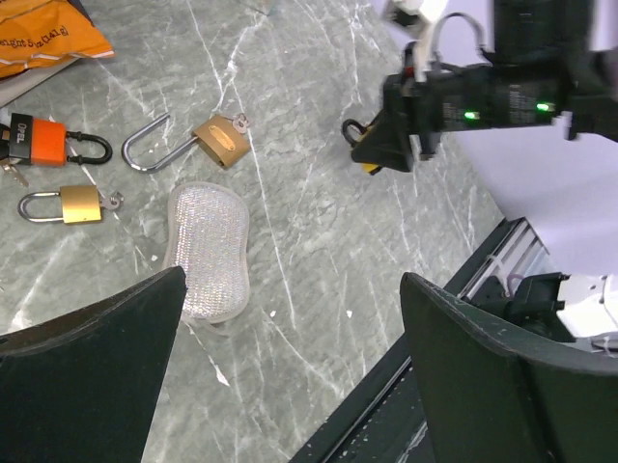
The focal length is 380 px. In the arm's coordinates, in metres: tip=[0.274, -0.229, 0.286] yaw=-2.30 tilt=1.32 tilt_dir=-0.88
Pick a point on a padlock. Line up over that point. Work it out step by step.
Padlock: at (82, 203)
Where the gripper would land: (165, 344)
Offset right in the image ≈ -0.098 m
Offset up in the image ≈ 0.122 m
Image right, in the arm's axes = (cos(yaw), sin(yaw)) = (cos(-2.30), sin(-2.30)) = (-0.666, -0.746)
Image up, in the arm's axes = (-sin(yaw), cos(yaw)) = (0.746, -0.666)
Move = offset right × image right + offset up × image up = -0.098 × (-0.666, -0.746) + 0.122 × (0.746, -0.666) = (0.156, -0.008) m
Goal = tip + move = (0.274, -0.229) + (0.156, -0.008) = (0.430, -0.237) m
Distance to move = √(0.156² + (-0.008)²) = 0.156 m
Lined up to begin with (within 0.02 m)? 0.156 ≥ 0.02, so no
